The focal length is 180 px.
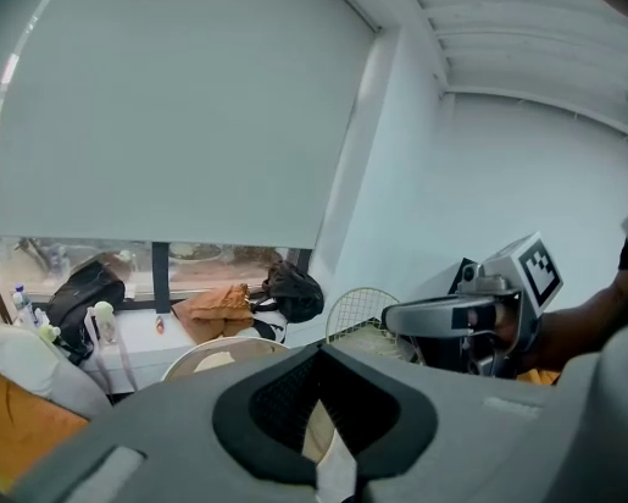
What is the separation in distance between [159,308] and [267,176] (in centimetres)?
87.5

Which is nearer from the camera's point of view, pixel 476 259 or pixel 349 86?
pixel 349 86

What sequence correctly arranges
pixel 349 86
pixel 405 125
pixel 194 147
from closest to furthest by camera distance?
pixel 194 147 < pixel 349 86 < pixel 405 125

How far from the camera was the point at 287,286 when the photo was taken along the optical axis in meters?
0.960

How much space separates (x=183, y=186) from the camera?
0.660 metres

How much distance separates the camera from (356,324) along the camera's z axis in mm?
1701

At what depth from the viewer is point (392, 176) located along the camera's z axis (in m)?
1.232

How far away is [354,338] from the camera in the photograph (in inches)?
63.65

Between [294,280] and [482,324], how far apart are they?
909mm

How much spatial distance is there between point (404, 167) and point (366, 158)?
19.92 inches

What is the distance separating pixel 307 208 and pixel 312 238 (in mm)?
214

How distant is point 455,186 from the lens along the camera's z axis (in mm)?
1463

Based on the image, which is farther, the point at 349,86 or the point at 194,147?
the point at 349,86

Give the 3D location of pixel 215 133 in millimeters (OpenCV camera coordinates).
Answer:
(-425, -501, 662)

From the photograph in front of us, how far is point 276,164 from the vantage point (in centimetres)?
89.3

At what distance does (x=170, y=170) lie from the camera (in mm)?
604

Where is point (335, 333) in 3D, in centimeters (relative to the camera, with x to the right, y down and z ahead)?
(18.6, 71.5, 150.6)

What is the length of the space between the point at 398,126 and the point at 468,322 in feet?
4.718

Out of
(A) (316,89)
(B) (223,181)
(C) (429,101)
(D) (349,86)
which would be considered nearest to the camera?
(B) (223,181)

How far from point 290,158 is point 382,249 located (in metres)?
1.023

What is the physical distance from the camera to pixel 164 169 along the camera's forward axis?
587 mm

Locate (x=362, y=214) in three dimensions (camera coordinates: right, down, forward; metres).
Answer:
(0.313, -0.242, 1.150)
